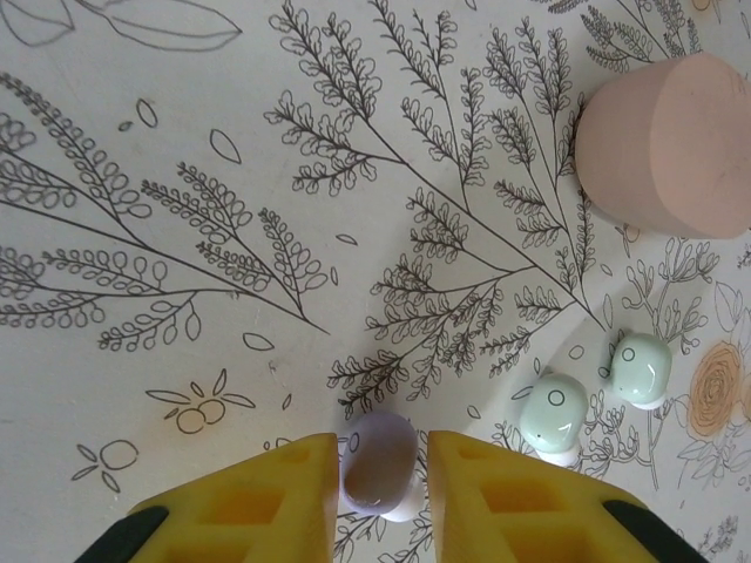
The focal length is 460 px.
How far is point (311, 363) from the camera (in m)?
0.096
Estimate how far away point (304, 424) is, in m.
0.097
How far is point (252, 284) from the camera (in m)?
0.087
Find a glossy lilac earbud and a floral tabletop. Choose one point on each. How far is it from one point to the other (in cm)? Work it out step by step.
Glossy lilac earbud: pixel (378, 460), depth ≈ 9.4 cm
Floral tabletop: pixel (176, 293), depth ≈ 8.1 cm
Offset across the image ≈ 5.0 cm
Depth offset = 9.4 - 8.1 = 1.3 cm
Straight-line distance = sqrt(offset across the image^2 + depth offset^2) = sqrt(5.0^2 + 1.3^2) = 5.2 cm
